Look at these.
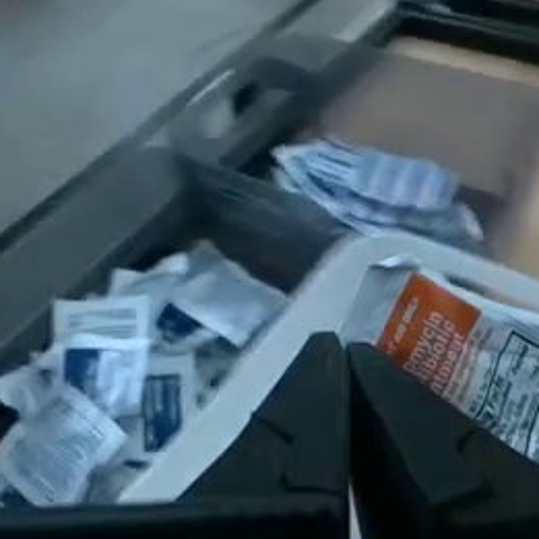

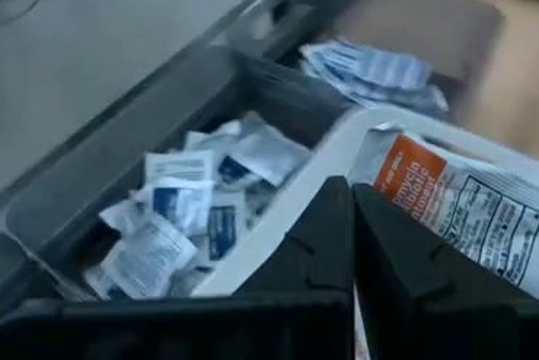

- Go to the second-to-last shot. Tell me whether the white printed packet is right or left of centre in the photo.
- Left
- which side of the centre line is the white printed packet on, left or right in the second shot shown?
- Left
